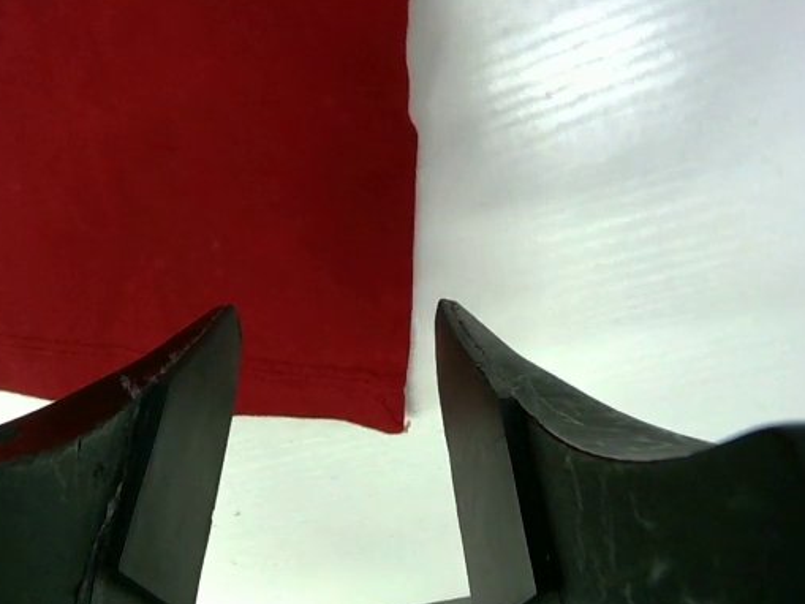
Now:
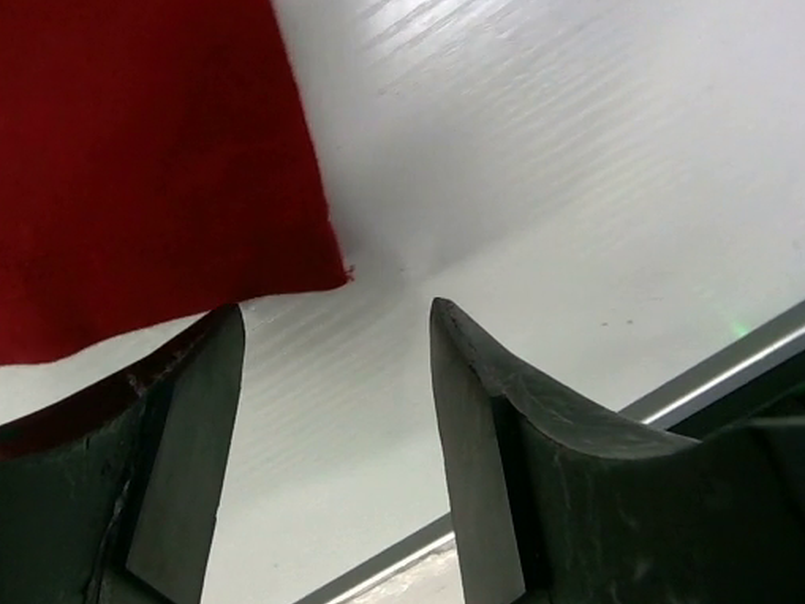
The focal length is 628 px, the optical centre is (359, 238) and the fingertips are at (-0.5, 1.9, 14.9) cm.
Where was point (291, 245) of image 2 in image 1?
[366, 381]
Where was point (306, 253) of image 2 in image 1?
[375, 393]
